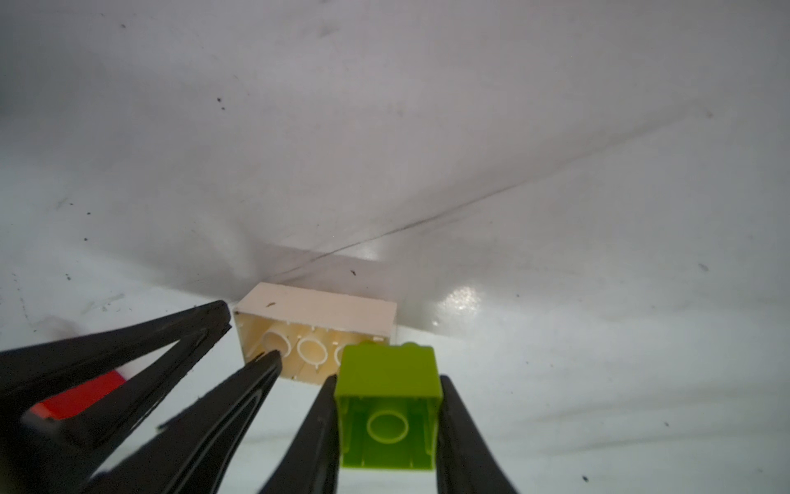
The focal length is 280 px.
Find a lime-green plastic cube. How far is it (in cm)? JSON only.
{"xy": [388, 390], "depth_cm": 8.1}
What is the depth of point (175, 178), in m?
0.119
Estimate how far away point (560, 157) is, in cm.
8.8
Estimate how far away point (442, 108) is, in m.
0.090
